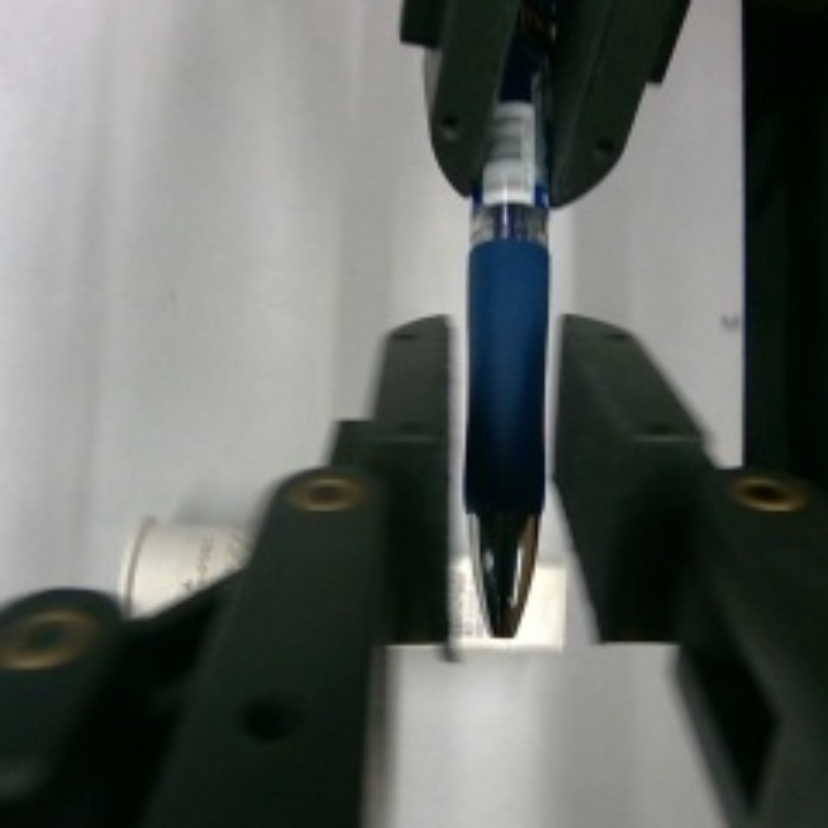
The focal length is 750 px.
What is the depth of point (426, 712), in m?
0.17
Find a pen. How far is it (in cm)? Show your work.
Position in the image: (505, 474)
Endpoints: (502, 636), (513, 46)
Apparent span = sqrt((513 - 502)^2 + (636 - 46)^2) = 590 px
Actual span ≈ 7.9 cm
Depth = focal length * actual span / apparent span = 750 * 7.9 / 590 = 10.0 cm
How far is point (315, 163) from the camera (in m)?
0.18
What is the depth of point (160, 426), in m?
0.17
